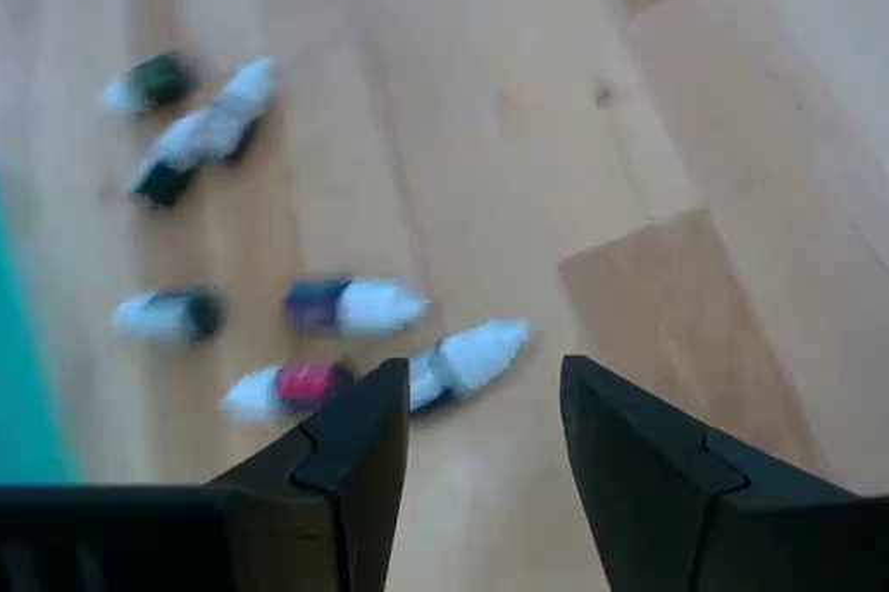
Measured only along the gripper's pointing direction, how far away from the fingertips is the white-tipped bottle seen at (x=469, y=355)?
5.0 cm
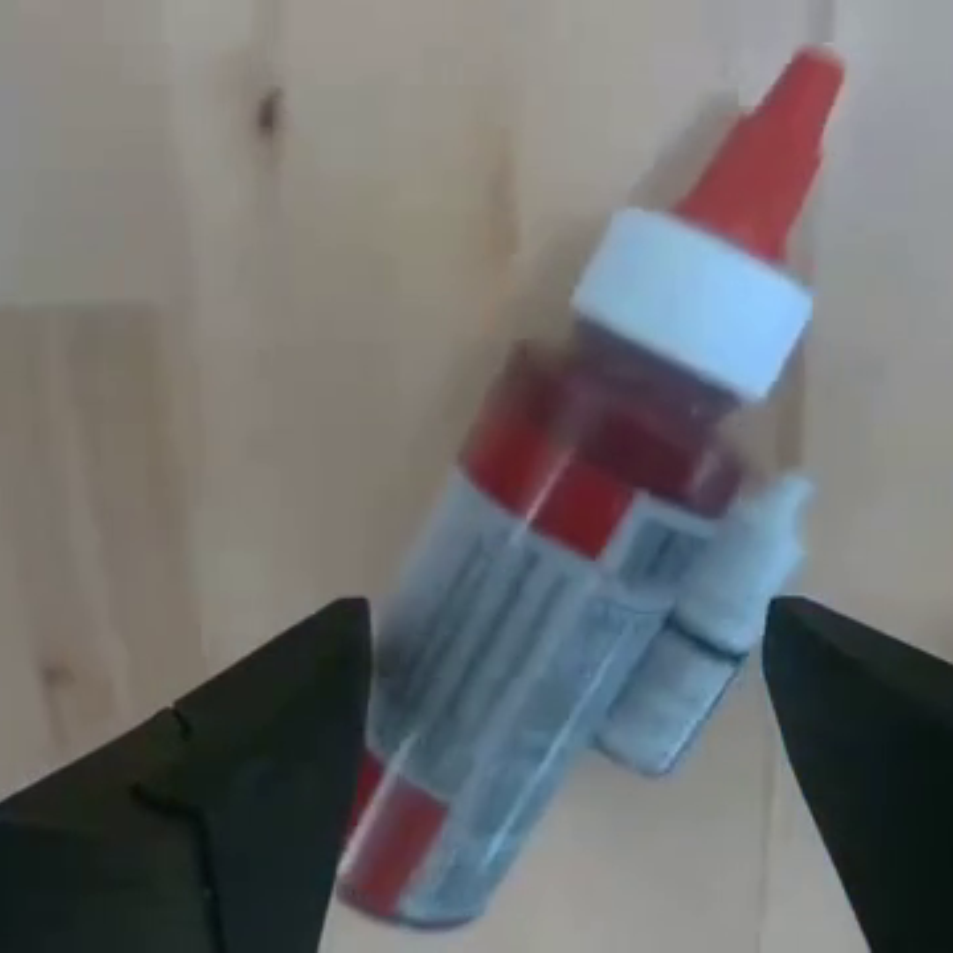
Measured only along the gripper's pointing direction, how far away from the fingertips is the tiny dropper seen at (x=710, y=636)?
1.2 cm
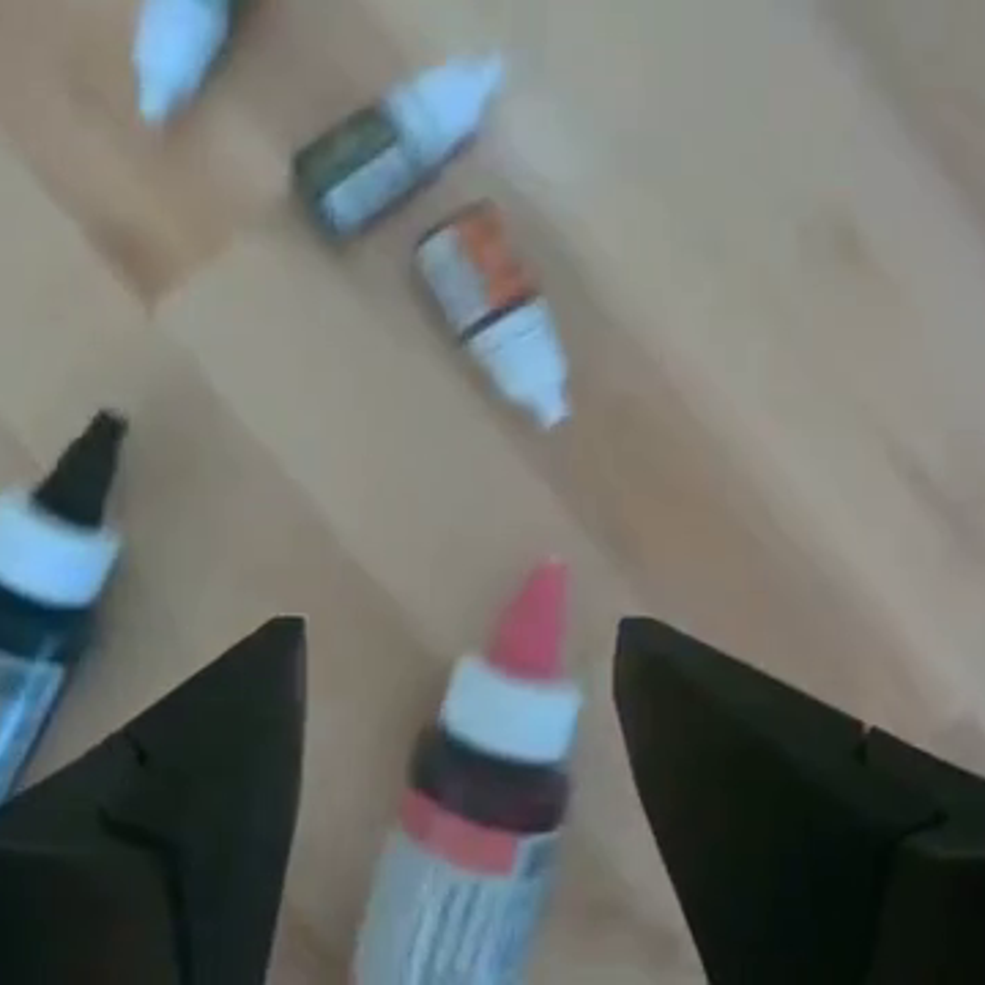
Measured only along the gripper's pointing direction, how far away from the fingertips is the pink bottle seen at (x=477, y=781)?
5.1 cm
